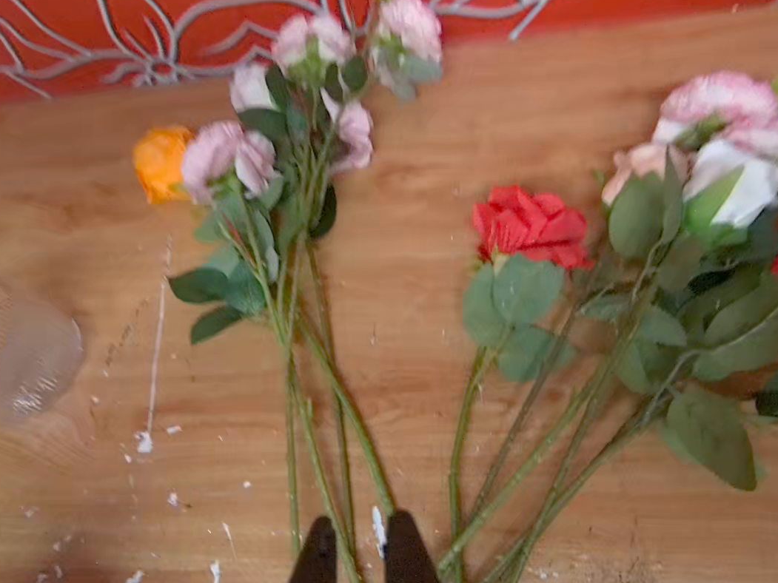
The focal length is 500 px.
Input: Passing an item from the spot of the orange bloom to the spot of the pale pink sheaf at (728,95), which image direction does it move: left or right?
A. left
B. right
Output: B
Input: In a swap of the orange bloom and the pale pink sheaf, is the orange bloom's trip across the image toward the right or left?
A. left
B. right
Output: B
